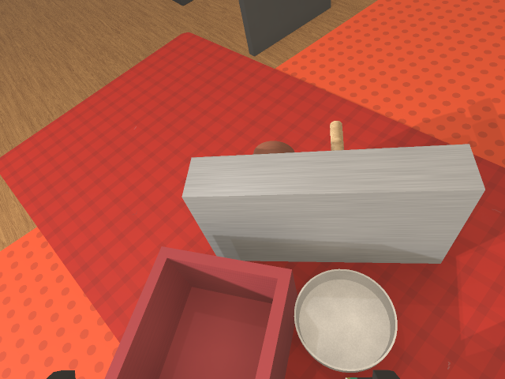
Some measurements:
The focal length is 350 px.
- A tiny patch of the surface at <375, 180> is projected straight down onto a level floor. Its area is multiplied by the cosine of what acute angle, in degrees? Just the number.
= 0
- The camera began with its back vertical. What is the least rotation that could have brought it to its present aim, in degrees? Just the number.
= 53
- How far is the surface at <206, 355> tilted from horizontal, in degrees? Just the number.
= 0
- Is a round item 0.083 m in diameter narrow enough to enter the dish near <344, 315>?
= nope
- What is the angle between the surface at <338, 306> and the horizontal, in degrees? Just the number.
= 0
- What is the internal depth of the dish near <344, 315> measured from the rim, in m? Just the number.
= 0.013
